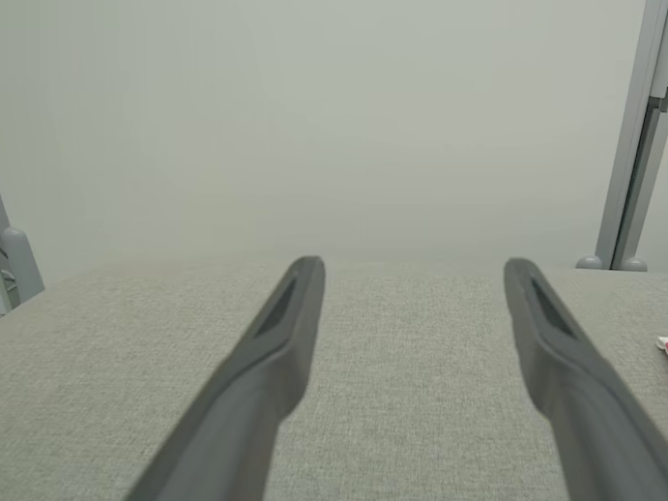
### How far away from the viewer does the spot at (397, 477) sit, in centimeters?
23.8

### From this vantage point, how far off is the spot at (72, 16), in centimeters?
73.0

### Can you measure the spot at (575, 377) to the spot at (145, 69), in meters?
0.791

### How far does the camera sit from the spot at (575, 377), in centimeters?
6.9

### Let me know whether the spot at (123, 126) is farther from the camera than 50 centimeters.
yes

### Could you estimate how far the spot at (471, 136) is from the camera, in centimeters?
66.9

